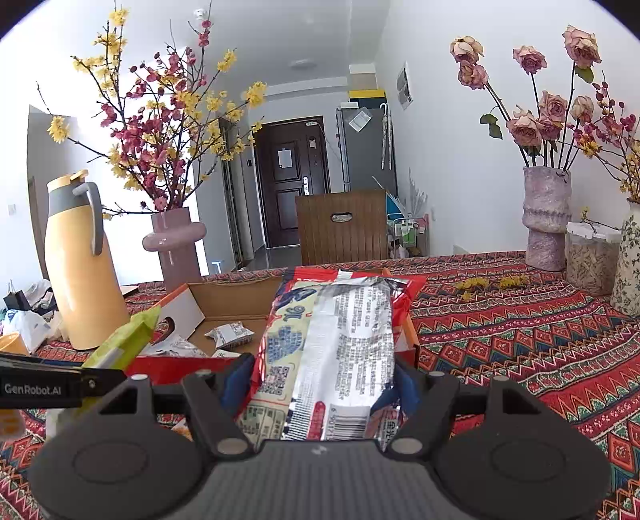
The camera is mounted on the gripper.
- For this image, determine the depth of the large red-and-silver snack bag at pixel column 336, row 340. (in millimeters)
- around 127 millimeters
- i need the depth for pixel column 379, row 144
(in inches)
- around 111.2 inches
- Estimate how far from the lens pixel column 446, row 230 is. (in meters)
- around 1.649 meters
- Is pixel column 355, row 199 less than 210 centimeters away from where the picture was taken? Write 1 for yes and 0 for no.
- 1
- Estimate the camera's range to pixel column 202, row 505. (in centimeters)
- around 3.7 centimeters
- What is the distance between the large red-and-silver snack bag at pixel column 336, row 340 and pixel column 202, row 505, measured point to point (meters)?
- around 0.095 meters
